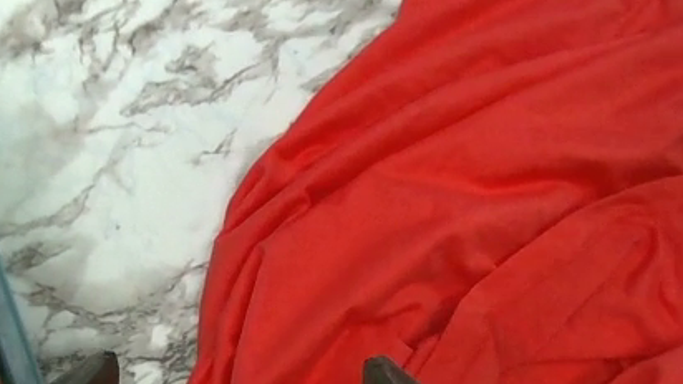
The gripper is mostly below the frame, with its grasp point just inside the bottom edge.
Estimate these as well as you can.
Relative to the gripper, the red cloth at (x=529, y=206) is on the right.
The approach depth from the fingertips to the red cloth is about 7.6 inches.
